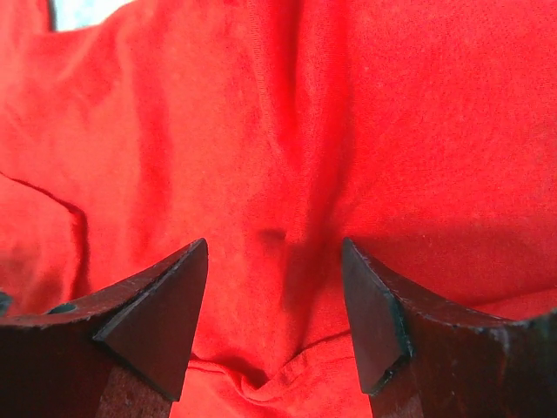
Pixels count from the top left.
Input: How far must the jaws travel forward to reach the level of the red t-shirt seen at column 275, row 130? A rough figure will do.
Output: 4 cm
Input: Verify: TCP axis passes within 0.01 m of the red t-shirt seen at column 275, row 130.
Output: no
